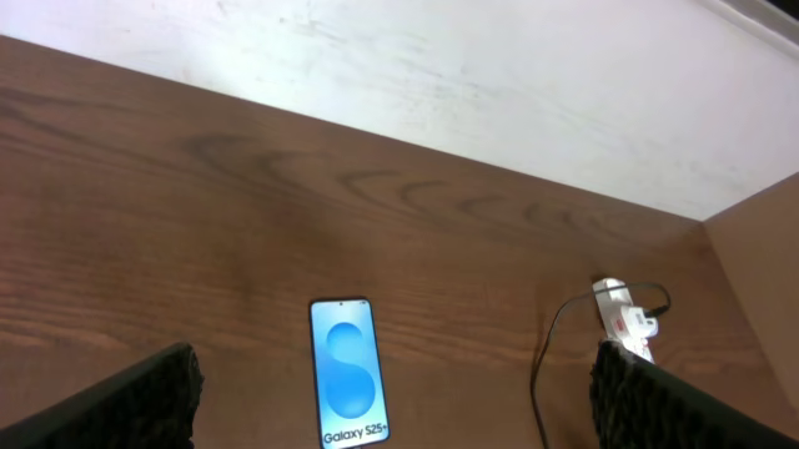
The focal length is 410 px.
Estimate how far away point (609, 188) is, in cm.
82.2
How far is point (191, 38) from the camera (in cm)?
48.6
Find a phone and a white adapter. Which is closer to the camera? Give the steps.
Phone: at (347, 379), depth ≈ 44.0 cm
White adapter: at (631, 328), depth ≈ 60.0 cm
Compare the depths: 44.0 < 60.0
Closer: phone
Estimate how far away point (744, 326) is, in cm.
83.0
